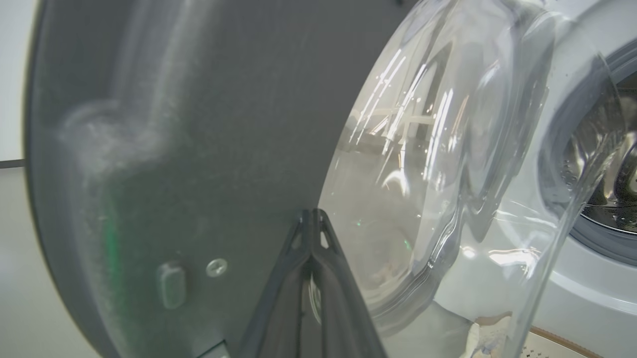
How much distance separates the camera from pixel column 539, row 313 in m? Roughly is fine.
0.41 meters from the camera.
How much distance separates the camera from pixel column 583, row 324 in m? Roughly is fine.
0.38 meters from the camera.
How much distance separates the camera from pixel column 557, row 281 in m? Roughly is fine.
0.38 meters from the camera.
How much distance separates the camera from pixel column 580, row 288 in m? Roughly is fine.
0.36 meters from the camera.
How much distance separates the camera from pixel column 584, row 307 in m? Roughly is fine.
0.37 meters from the camera.
How much distance separates the camera from pixel column 575, row 262 in m? Roughly is fine.
0.36 meters from the camera.
